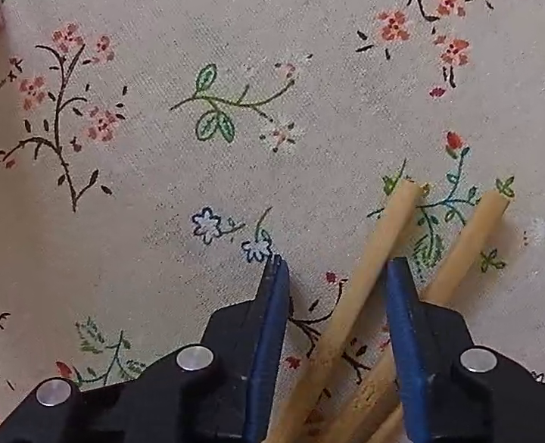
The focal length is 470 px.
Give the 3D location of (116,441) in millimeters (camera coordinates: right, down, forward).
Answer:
(-28, 39, 74)

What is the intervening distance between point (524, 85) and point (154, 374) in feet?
0.416

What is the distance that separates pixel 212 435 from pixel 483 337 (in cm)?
9.2

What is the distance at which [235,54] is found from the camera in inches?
5.01

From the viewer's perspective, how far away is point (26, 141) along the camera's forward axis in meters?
0.132

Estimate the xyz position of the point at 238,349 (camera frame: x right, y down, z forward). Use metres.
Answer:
(-0.007, 0.025, 0.090)

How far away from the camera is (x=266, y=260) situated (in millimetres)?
129

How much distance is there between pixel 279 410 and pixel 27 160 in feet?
0.350

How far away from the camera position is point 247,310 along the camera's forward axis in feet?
0.337

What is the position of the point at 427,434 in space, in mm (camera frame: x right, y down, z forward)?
(23, 35, 66)

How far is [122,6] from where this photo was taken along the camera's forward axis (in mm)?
128

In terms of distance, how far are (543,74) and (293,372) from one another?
11.8 centimetres

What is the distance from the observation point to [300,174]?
12.8cm

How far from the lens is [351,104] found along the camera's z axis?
0.126 m

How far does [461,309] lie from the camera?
0.418 feet

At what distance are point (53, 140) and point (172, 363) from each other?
0.084 metres

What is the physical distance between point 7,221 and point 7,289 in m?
0.022

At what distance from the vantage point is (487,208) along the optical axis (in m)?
0.122
